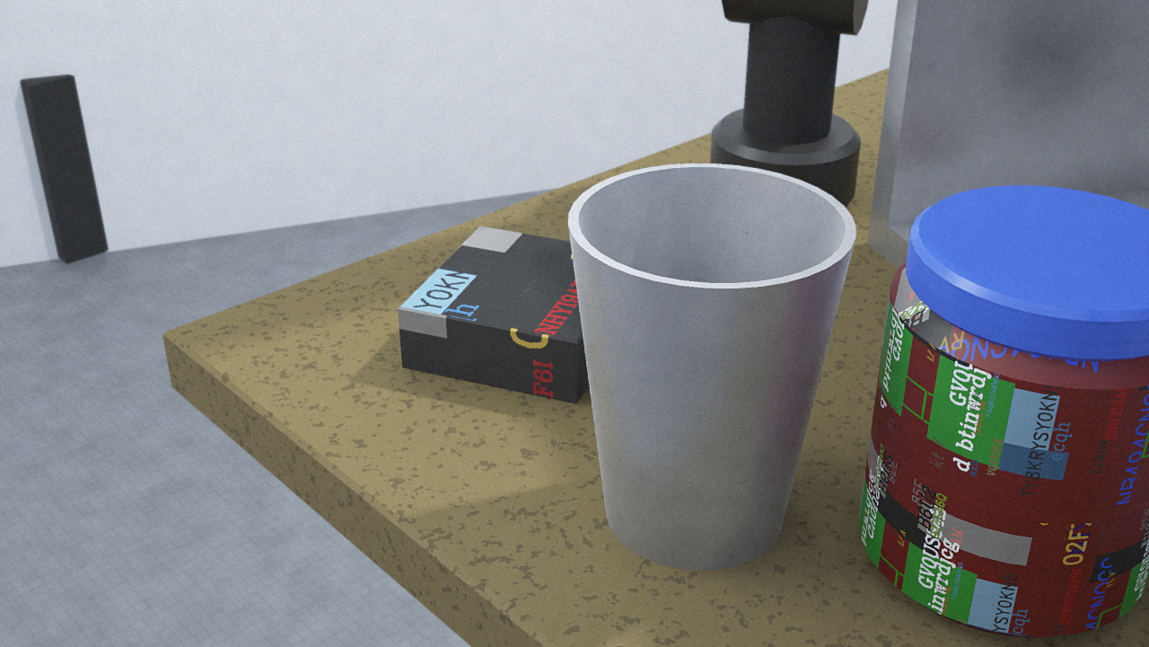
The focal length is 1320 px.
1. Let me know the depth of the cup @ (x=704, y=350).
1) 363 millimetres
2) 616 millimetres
1
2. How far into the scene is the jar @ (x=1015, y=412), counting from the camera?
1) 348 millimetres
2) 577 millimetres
1
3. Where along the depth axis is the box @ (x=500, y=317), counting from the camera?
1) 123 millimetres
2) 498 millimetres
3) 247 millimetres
2
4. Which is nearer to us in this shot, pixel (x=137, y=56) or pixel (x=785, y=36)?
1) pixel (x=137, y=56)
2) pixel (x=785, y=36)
2
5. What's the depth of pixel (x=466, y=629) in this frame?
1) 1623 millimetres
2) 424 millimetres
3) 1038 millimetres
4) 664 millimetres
2
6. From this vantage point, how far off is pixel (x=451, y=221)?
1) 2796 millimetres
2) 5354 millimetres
1
